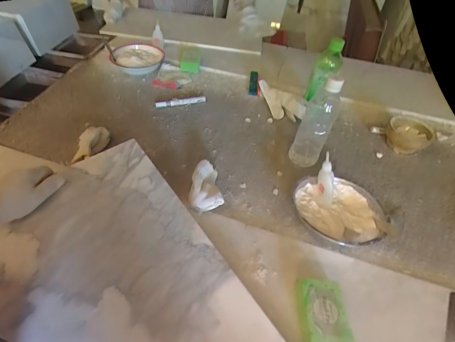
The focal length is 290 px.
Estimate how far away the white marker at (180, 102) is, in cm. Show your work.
Edge pixels: (155, 105), (206, 98)
Real size parallel to the image plane: about 14.2 cm
Size in the image = sqrt((206 - 155)^2 + (105 - 98)^2) = 51 px
Depth = focal length * real size / size in the image = 290 * 14.2 / 51 = 80.7 cm
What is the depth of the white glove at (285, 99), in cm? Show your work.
Edge pixels: (258, 85), (306, 107)
Real size parallel to the image plane: about 14.1 cm
Size in the image = sqrt((306 - 258)^2 + (107 - 85)^2) = 53 px
Depth = focal length * real size / size in the image = 290 * 14.1 / 53 = 77.2 cm
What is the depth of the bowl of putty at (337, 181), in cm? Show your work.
Edge pixels: (294, 188), (386, 234)
Real size parallel to the image plane: about 19.1 cm
Size in the image = sqrt((386 - 294)^2 + (234 - 188)^2) = 103 px
Depth = focal length * real size / size in the image = 290 * 19.1 / 103 = 53.8 cm
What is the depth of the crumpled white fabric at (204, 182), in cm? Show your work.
Edge pixels: (206, 159), (206, 211)
Real size parallel to the image plane: about 10.2 cm
Size in the image = 211 - 159 = 52 px
Depth = focal length * real size / size in the image = 290 * 10.2 / 52 = 56.9 cm
